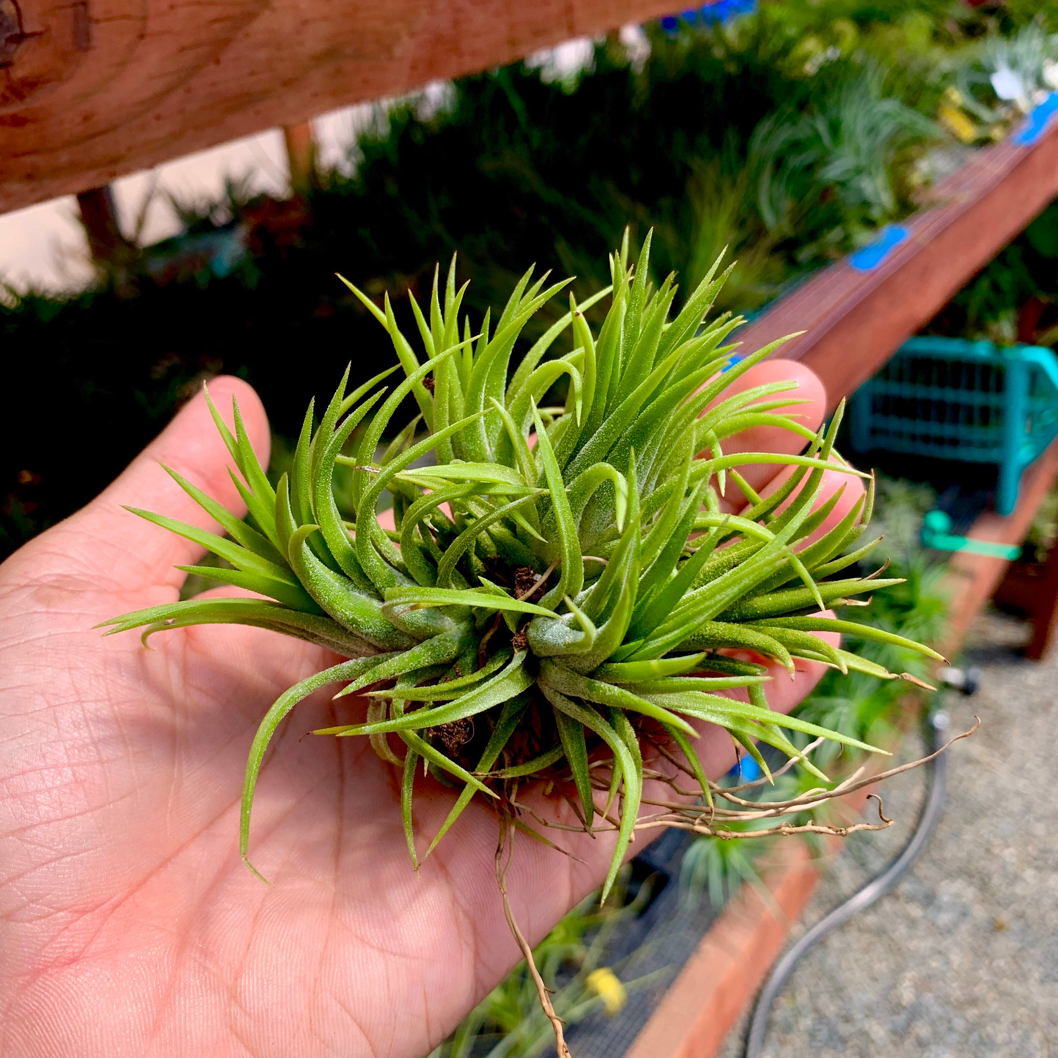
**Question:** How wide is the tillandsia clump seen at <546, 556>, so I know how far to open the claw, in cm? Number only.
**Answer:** 12

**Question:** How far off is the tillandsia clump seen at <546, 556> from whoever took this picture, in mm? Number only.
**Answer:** 220

